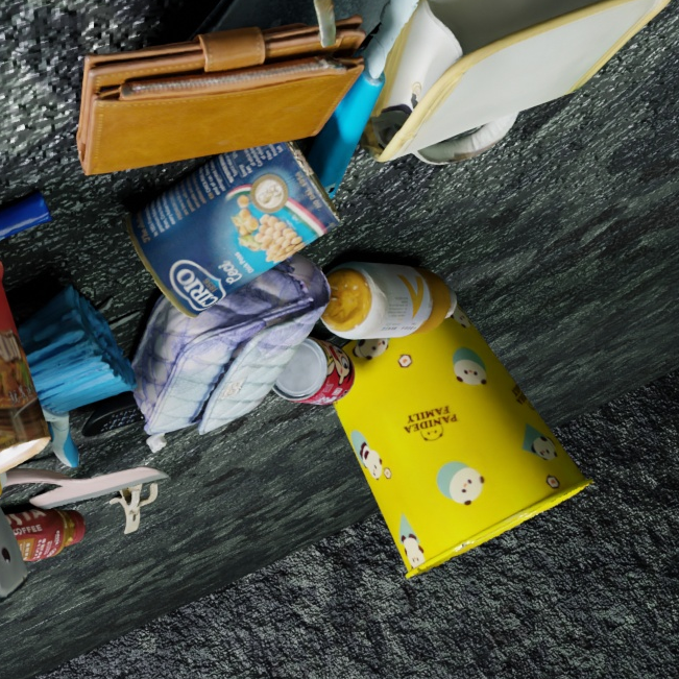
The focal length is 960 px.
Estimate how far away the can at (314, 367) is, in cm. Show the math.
Edge pixels: (329, 342), (292, 401)
Physical span ~ 7.2 cm
Span in pixels = sqrt((329 - 292)**2 + (401 - 342)**2) = 70 px
Depth = focal length * physical span / span in pixels = 960 * 7.2 / 70 = 98.7 cm
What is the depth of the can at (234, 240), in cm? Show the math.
Edge pixels: (149, 272), (313, 170)
Physical span ~ 11.6 cm
Span in pixels = sqrt((313 - 149)**2 + (272 - 170)**2) = 193 px
Depth = focal length * physical span / span in pixels = 960 * 11.6 / 193 = 57.7 cm
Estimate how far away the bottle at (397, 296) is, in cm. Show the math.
Edge pixels: (329, 301), (456, 301)
Physical span ~ 11.8 cm
Span in pixels = 456 - 329 = 127 px
Depth = focal length * physical span / span in pixels = 960 * 11.8 / 127 = 89.2 cm
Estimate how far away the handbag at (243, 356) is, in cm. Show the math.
Edge pixels: (132, 363), (329, 301)
Physical span ~ 17.0 cm
Span in pixels = sqrt((329 - 132)**2 + (363 - 301)**2) = 207 px
Depth = focal length * physical span / span in pixels = 960 * 17.0 / 207 = 78.8 cm
